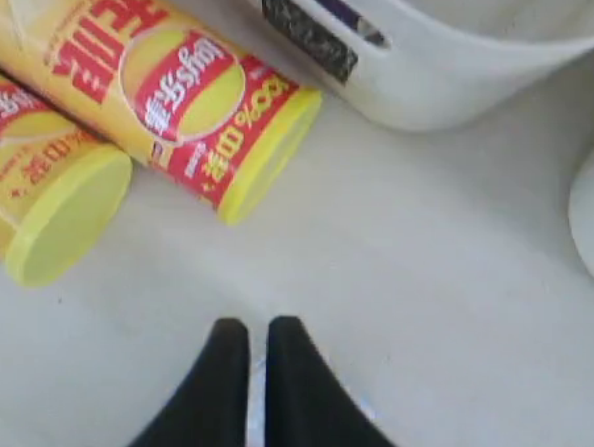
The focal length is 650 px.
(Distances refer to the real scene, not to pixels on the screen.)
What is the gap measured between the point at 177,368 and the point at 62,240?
0.265 feet

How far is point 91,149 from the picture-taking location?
0.825ft

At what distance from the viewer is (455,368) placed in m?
0.303

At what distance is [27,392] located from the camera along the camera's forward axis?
0.298 m

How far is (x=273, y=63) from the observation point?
0.319 m

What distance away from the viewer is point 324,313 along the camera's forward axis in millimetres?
305

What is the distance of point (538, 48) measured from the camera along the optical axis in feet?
0.576

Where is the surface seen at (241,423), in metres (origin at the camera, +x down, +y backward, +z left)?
(0.026, -0.086, 0.007)

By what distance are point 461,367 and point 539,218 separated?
78 mm

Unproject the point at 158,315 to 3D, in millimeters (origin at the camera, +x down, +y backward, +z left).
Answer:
(43, -304, 65)

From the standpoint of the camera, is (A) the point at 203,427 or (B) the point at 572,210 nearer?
(A) the point at 203,427

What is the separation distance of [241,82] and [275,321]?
100 mm

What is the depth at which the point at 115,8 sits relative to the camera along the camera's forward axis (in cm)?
25.1

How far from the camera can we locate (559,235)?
31.1 centimetres

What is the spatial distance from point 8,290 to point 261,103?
15.6 centimetres

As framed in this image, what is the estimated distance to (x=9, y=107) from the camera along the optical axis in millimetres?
251

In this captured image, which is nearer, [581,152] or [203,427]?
[203,427]

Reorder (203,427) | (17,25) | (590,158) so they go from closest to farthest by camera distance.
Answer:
(203,427)
(17,25)
(590,158)

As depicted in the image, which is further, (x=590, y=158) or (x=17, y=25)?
(x=590, y=158)

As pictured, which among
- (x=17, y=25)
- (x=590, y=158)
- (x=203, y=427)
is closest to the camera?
(x=203, y=427)

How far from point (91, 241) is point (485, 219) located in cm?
18.5

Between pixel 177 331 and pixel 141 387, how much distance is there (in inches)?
1.15

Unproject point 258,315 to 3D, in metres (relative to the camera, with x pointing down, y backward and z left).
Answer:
(0.043, -0.305, 0.018)
